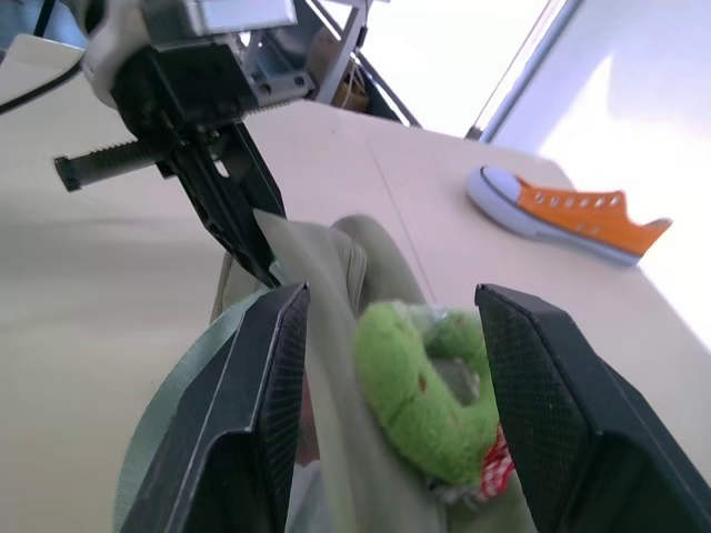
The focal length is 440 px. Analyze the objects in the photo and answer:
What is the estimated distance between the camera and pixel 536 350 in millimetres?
72

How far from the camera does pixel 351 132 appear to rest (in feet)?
1.954

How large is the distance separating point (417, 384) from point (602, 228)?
21.81 inches

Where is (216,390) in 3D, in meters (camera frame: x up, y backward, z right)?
(-0.018, -0.064, -0.020)

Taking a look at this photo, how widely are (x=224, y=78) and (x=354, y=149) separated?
400 mm

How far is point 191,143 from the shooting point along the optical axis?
0.182 m

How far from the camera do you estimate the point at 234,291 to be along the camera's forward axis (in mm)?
218

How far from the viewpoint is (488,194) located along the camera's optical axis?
0.545 metres

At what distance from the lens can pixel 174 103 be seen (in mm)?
169

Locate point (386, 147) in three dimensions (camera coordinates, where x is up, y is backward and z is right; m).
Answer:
(0.164, -0.605, 0.050)

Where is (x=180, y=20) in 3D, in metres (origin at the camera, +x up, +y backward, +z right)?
(0.081, -0.142, -0.056)

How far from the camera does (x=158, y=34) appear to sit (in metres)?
0.149

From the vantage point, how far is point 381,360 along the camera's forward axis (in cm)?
14.5

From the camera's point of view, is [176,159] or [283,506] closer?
[283,506]

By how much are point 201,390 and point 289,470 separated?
22 mm

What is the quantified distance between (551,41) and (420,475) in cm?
112.2

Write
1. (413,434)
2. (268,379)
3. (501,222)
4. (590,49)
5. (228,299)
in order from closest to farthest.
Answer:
1. (268,379)
2. (413,434)
3. (228,299)
4. (501,222)
5. (590,49)

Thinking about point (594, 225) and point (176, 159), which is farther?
point (594, 225)

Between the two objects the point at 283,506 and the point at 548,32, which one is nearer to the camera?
the point at 283,506

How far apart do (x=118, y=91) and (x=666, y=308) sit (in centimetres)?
64.3

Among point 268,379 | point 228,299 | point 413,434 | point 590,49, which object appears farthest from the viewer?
point 590,49

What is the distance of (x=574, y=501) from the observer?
6.2 centimetres

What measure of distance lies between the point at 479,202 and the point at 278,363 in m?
0.518
